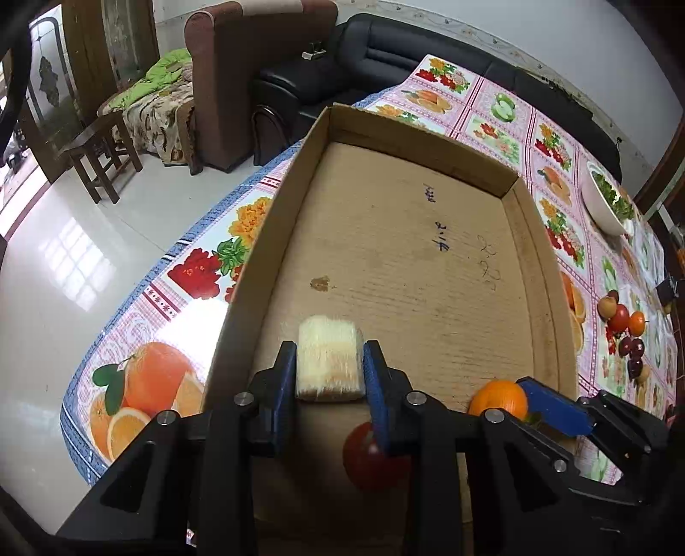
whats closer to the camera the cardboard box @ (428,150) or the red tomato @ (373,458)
In the depth comparison of the cardboard box @ (428,150) and the red tomato @ (373,458), the closer one is the red tomato.
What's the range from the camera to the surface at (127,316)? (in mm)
Looking through the camera, the surface at (127,316) is about 127 mm away.
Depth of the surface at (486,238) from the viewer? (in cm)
Seen from the camera, the surface at (486,238) lies at a depth of 19.1 cm.
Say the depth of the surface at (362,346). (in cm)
The distance from the camera to the surface at (362,346) is 11.3 cm.
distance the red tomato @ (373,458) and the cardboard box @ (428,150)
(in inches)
Measured in 3D, the distance from the red tomato @ (373,458) to the cardboard box @ (428,150) is 9.5 in.
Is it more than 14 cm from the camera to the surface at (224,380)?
no
